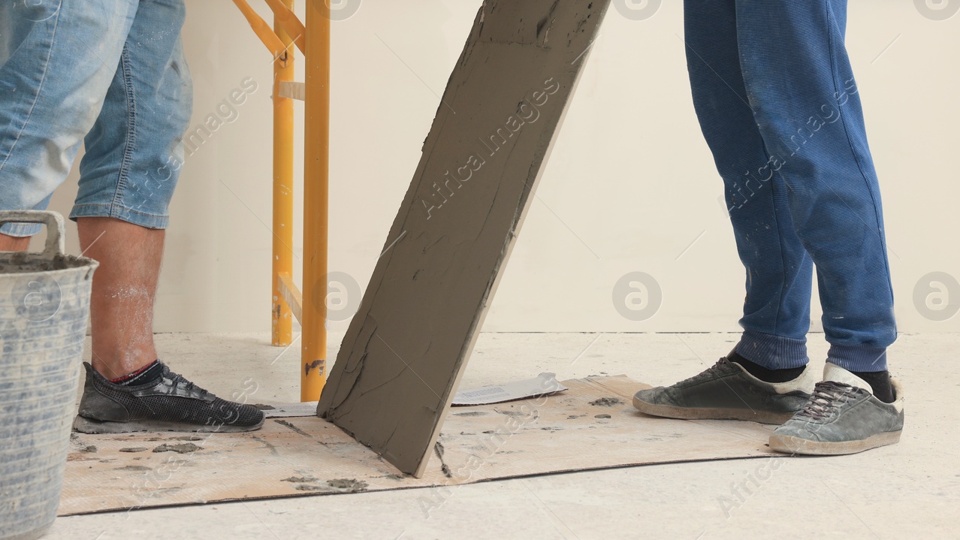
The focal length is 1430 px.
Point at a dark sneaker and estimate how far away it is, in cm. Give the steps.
Location: (158, 407)
Endpoints: (82, 402), (262, 414)
Size in pixels = √((262 − 82)² + (414 − 402)²) = 180 px
Physical size ≈ 28.1 cm
Depth = focal length × physical size ÷ size in pixels = 1430 × 28.1 ÷ 180 = 223.2 cm
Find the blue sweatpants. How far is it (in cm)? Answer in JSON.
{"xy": [787, 82], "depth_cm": 218.0}
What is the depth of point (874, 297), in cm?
218.1
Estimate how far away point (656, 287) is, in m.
3.310
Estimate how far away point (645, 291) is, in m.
3.305
